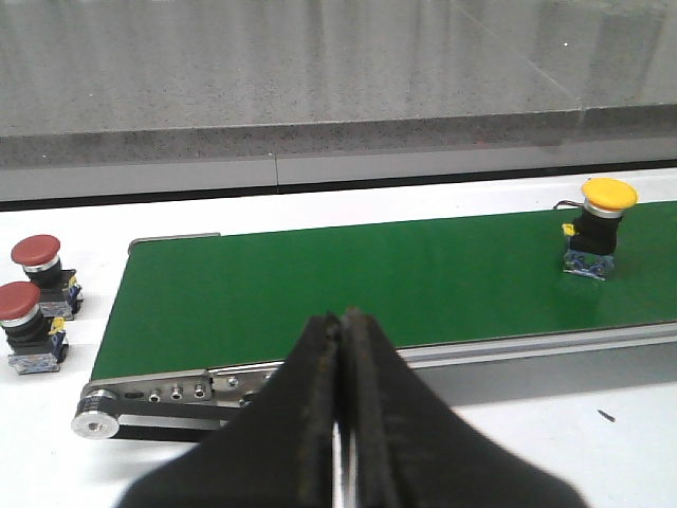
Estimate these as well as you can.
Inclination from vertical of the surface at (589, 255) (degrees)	7
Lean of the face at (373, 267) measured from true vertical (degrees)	89
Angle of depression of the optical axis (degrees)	39
